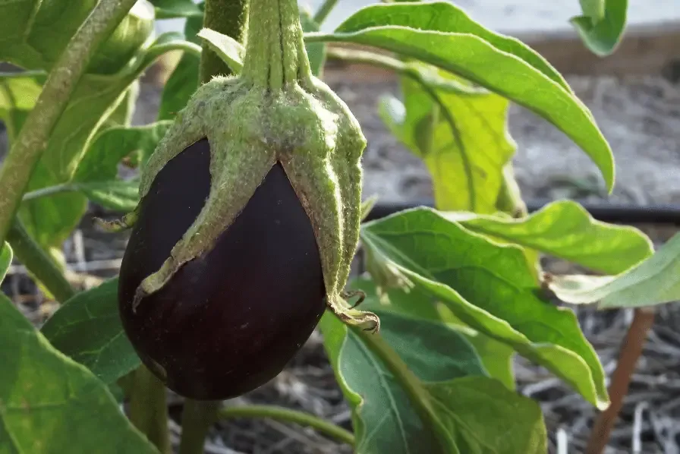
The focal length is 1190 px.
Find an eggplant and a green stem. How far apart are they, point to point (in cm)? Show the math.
Eggplant: pixel (221, 284), depth: about 38.5 cm
Green stem: pixel (289, 417), depth: about 61.5 cm
Gap in the image plane: about 8.1 cm
Depth gap = 61.5 - 38.5 = 23.0 cm
Total distance = sqrt(gap in the image plane^2 + depth gap^2) = sqrt(8.1^2 + 23.0^2) = 24.4 cm
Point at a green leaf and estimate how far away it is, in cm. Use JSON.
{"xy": [492, 77], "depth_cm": 47.7}
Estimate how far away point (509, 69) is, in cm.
46.3
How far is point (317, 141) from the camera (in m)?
0.391
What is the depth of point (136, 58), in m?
0.476
